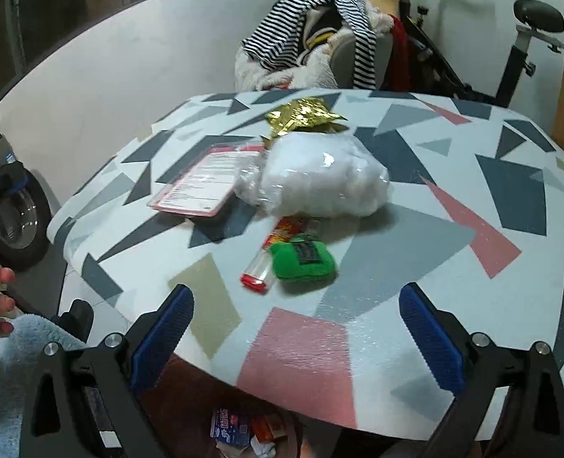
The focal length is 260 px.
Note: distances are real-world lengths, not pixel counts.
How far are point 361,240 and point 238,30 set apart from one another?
46.36 inches

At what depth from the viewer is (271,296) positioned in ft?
0.624

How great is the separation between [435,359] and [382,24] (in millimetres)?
912

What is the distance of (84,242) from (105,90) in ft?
3.231

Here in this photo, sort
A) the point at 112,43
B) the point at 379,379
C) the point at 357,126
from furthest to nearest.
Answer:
the point at 112,43 → the point at 357,126 → the point at 379,379

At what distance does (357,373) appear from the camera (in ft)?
0.448

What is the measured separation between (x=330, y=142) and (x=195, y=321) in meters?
0.187

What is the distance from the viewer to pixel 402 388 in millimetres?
121

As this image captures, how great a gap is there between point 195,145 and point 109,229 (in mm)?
213

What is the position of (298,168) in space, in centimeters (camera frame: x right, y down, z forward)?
(1.2, -4.5, 18.8)

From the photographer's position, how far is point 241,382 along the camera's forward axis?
0.153 metres

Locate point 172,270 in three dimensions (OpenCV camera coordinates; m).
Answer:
(-0.105, 0.040, 0.228)

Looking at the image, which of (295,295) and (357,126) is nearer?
(295,295)

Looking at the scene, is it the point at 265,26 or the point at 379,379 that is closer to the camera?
the point at 379,379

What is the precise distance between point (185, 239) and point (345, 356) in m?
0.189

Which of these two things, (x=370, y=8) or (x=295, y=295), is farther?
(x=370, y=8)

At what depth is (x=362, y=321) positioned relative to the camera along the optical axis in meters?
0.161

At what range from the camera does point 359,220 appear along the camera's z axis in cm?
22.4

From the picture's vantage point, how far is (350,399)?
12.7 centimetres

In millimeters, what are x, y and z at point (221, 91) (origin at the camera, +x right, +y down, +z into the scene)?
(-296, -647, 1074)

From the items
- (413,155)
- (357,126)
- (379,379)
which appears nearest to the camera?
(379,379)

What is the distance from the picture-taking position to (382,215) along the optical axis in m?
0.223

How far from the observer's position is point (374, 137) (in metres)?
0.327
